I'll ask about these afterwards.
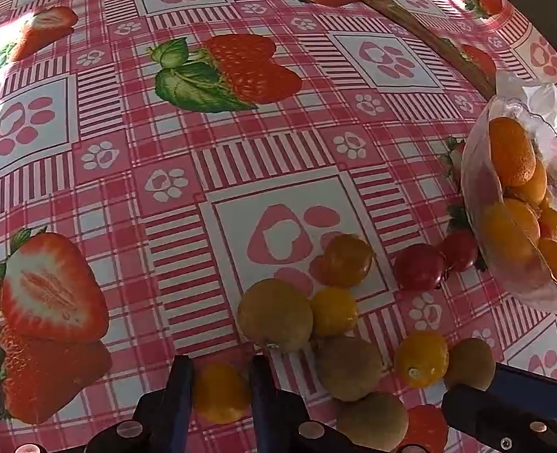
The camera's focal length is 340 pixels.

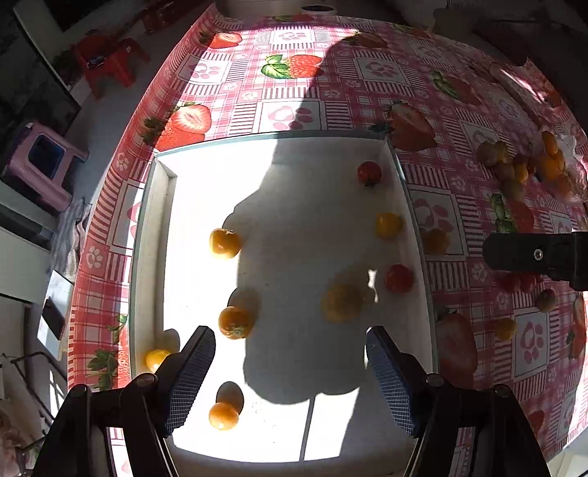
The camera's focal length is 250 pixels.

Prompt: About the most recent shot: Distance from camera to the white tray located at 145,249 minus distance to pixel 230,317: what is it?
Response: About 26 mm.

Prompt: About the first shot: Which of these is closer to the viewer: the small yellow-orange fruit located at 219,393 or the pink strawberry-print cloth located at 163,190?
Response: The small yellow-orange fruit.

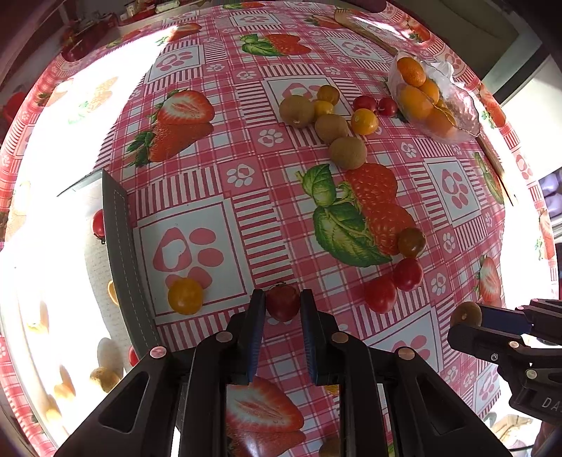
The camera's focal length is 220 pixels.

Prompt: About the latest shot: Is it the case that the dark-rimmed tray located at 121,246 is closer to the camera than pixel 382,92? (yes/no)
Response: Yes.

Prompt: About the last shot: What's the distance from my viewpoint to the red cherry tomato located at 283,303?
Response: About 116 mm.

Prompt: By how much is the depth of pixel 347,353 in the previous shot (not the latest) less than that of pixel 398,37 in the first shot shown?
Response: 89 mm.

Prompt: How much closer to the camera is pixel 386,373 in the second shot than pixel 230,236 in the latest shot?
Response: 51 mm.

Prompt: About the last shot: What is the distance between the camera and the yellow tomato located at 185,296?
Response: About 107 mm.

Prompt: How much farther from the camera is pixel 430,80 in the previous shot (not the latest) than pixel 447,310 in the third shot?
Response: 119 mm.

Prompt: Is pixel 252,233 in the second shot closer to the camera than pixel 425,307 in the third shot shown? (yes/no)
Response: No.

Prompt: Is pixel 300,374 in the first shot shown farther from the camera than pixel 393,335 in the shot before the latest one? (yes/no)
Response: No.

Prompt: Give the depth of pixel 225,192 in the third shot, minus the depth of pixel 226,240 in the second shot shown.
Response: -37 mm.

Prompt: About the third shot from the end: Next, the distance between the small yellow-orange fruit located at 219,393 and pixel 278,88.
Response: About 163 mm.

